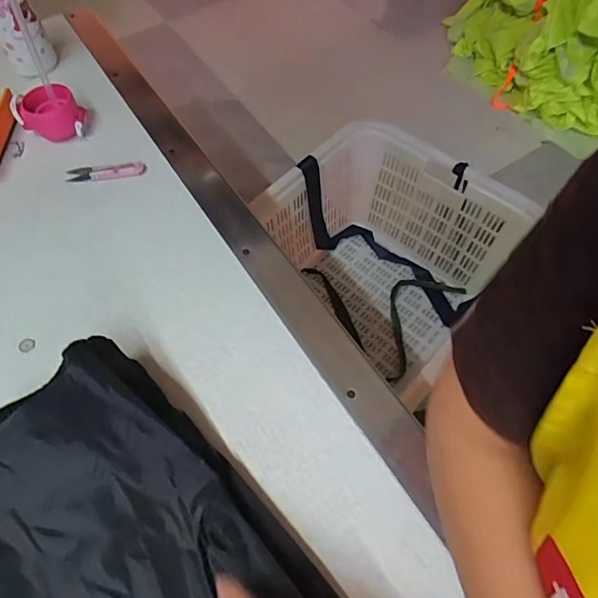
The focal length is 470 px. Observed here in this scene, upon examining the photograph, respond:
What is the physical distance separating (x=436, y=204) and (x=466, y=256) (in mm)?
177

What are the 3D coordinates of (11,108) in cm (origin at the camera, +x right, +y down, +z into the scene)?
(-37.3, -24.8, 58.0)

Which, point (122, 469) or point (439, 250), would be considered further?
point (439, 250)

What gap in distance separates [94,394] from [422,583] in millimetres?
298

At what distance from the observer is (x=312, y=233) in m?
1.410

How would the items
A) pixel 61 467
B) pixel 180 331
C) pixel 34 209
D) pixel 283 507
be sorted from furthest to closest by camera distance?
pixel 34 209, pixel 180 331, pixel 283 507, pixel 61 467

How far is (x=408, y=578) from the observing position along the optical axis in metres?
0.391

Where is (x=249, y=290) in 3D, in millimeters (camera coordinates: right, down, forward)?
(-55, -11, 512)

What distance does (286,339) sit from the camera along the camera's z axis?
0.489 meters

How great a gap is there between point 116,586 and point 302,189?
102.8cm

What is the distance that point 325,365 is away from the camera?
1.561 feet

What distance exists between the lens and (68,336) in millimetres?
489

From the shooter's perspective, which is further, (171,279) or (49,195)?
(49,195)

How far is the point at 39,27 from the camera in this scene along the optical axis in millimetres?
646

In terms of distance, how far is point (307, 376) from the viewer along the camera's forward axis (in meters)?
0.471

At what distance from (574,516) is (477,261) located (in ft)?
3.918

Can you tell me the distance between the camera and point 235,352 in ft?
1.595

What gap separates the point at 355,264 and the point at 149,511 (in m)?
1.200

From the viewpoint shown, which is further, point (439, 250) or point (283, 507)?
point (439, 250)

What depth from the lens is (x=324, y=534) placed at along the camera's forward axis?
0.407 metres

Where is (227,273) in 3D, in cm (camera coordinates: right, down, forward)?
(-8.1, -3.0, 52.1)

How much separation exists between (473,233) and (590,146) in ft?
3.141

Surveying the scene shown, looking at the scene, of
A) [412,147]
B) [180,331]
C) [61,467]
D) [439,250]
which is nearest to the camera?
[61,467]
